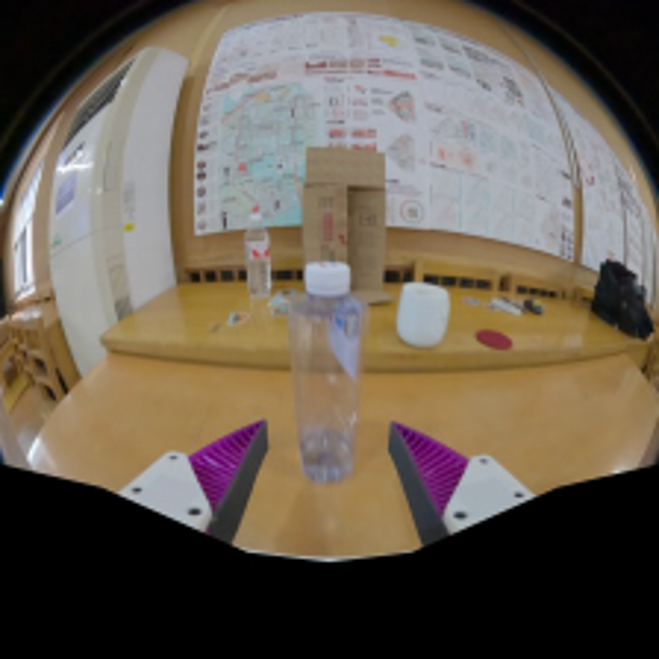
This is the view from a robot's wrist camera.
Prompt: Which sits further from the lens, the surface at (257, 210) or the surface at (513, 304)?
Response: The surface at (257, 210)

Prompt: Please determine whether the surface at (119, 310) is closer to the camera than the surface at (472, 454).
Response: No

Prompt: Check: the surface at (160, 451) nearer than 20 centimetres to camera?
Response: No

Prompt: What's the range from the camera to the surface at (395, 125)? A rough figure will do. Write numbers in words.
Response: Sixty-four centimetres

Prompt: What's the z-distance of the surface at (119, 389) from the camera? A rough figure will do. Write numbers in words.
Response: Thirty-seven centimetres

Prompt: how far away is the surface at (472, 454) from the surface at (119, 389)
A rough figure will do. Write numbers in words.
Response: Sixty-two centimetres

